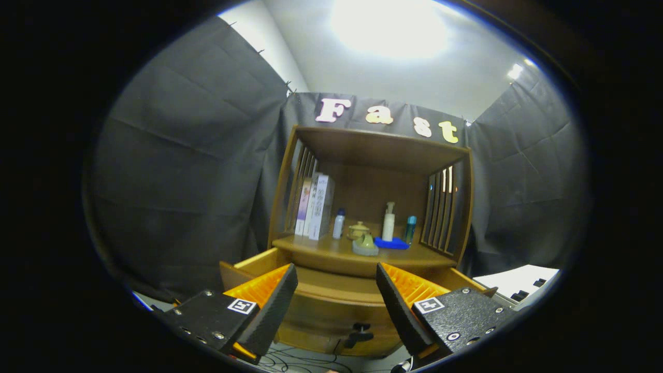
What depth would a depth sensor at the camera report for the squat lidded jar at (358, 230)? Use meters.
0.625
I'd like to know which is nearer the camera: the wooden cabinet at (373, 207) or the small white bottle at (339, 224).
small white bottle
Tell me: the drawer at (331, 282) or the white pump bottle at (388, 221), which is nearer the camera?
drawer
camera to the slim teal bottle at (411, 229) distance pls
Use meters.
0.624
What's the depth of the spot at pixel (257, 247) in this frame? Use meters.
0.960
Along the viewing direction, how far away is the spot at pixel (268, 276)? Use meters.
0.112
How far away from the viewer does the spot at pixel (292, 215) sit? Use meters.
0.573
